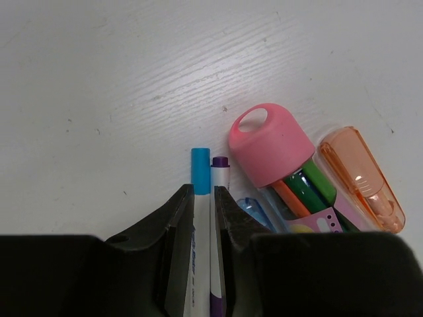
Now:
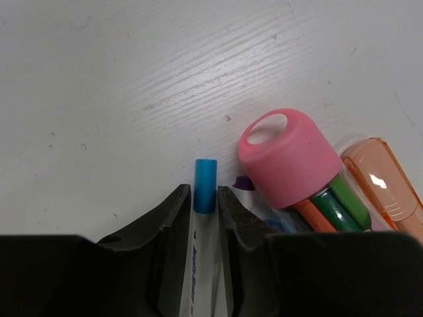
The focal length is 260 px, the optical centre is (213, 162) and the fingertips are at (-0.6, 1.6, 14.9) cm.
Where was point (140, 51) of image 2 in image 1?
[148, 49]
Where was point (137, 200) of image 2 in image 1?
[145, 179]
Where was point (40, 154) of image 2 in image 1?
[58, 138]
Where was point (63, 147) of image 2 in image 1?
[79, 132]
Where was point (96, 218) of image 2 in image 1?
[107, 196]
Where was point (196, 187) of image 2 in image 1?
[193, 170]
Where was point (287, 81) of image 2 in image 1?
[275, 78]
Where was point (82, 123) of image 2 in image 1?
[96, 111]
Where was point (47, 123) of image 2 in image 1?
[64, 111]
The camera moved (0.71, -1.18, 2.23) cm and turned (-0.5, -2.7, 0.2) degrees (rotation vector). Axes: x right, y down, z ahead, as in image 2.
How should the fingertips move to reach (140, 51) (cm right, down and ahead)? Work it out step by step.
Match in image 1: (148, 49)
Lens distortion: small
Without the rotation = (148, 49) rotated by (0.5, 2.7, -0.2) degrees = (160, 48)
Parallax in x = 160 − 140 = 20 px
Pixels from centre = 160 − 213 = -53 px
Depth = (focal length × move right − pixels from centre × move ahead) ÷ parallax = (260 × 0.71 − (-53) × 2.23) ÷ 20 = (184.6 − (-118.19)) ÷ 20 = 302.79 ÷ 20 = 15.1 cm
Right of the camera = (x − centre x) × depth ÷ focal length = (140 − 213) × 15.1 ÷ 260 = -4.2 cm
Down from the camera = (y − centre y) × depth ÷ focal length = (51 − 162) × 15.1 ÷ 260 = -6.4 cm
Offset = (right, down, depth) − fingertips = (-4.2, -6.4, 15.1) − (-0.6, 1.6, 14.9) = (-3.6, -8.0, 0.2) cm
If I closed now, would that point be between the fingertips? no
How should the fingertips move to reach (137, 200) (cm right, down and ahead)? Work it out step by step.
Match in image 1: (145, 179)
Lens distortion: small
Without the rotation = (145, 179) rotated by (0.5, 2.7, -0.2) degrees = (158, 177)
Parallax in y = 177 − 200 = -23 px
Pixels from centre = 177 − 162 = 15 px
Depth = (focal length × move down − pixels from centre × move ahead) ÷ parallax = (260 × (-1.18) − 15 × 2.23) ÷ (-23) = (-306.8 − 33.45) ÷ (-23) = -340.25 ÷ (-23) = 14.8 cm
Right of the camera = (x − centre x) × depth ÷ focal length = (137 − 213) × 14.8 ÷ 260 = -4.3 cm
Down from the camera = (y − centre y) × depth ÷ focal length = (200 − 162) × 14.8 ÷ 260 = 2.2 cm
Offset = (right, down, depth) − fingertips = (-4.3, 2.2, 14.8) − (-0.6, 1.6, 14.9) = (-3.7, 0.6, -0.1) cm
If I closed now, would that point be between the fingertips? maybe
